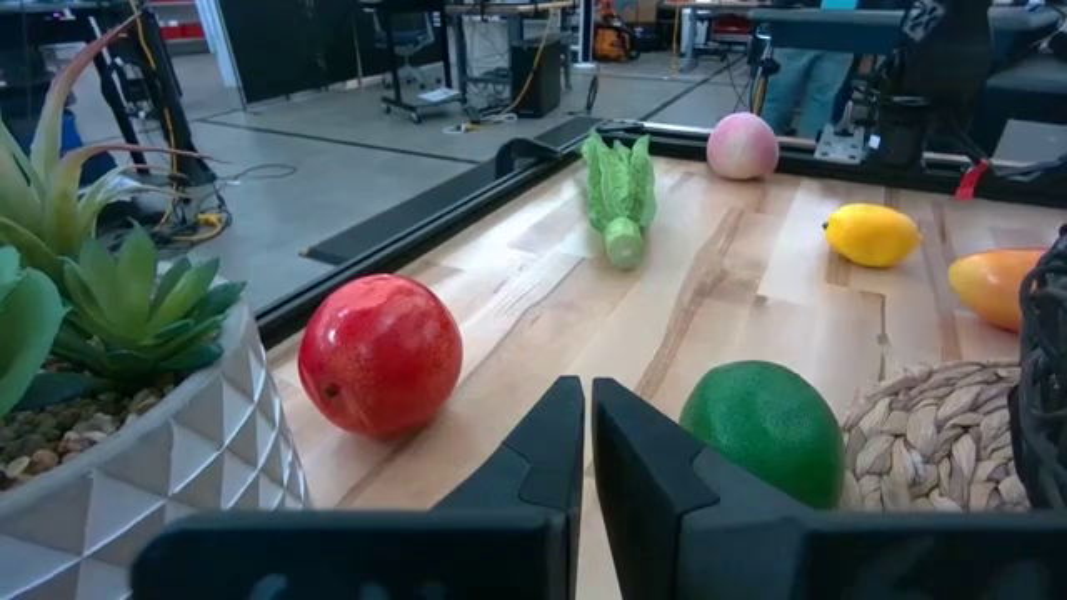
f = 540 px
Were this image turned on its side counterclockwise, would the red apple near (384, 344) be shown above or below the green lime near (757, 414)?
Below
Consider two statements: the green lime is to the right of the red apple, and the green lime is to the left of the red apple. Which statement fails, the first claim or the second claim?
The second claim
